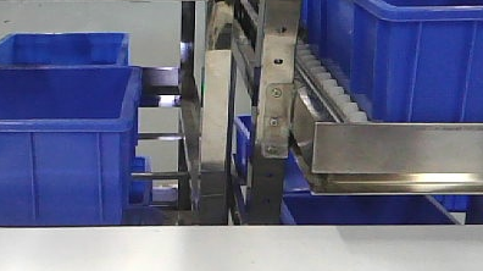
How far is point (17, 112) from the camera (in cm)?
120.4
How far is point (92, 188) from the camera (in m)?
0.903
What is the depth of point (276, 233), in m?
0.833
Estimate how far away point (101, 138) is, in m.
0.879
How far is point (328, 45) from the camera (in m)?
1.041
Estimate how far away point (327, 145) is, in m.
0.766
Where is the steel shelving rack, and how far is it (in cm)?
(329, 155), 77.0 cm
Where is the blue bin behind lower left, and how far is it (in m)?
(46, 48), 1.615 m
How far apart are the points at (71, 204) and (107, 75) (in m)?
0.338
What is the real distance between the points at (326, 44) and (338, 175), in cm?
30.9
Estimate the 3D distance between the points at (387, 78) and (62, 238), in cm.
48.1
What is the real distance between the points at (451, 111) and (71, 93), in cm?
70.6
